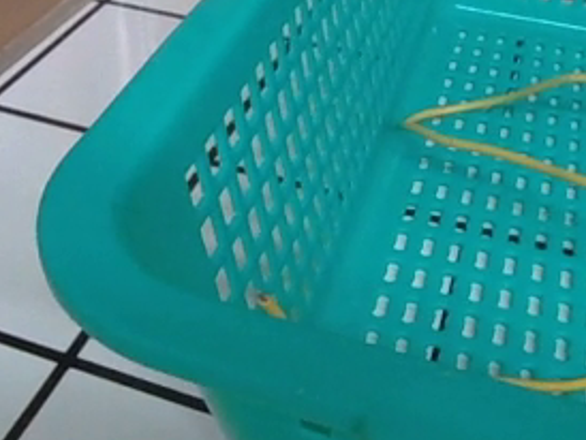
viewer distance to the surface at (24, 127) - 33.3 cm.
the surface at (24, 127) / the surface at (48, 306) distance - 10.0 cm.
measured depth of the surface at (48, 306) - 26.2 cm.
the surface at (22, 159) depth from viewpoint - 31.8 cm.
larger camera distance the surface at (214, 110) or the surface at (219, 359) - The surface at (214, 110).
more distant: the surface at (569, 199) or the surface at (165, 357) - The surface at (569, 199).
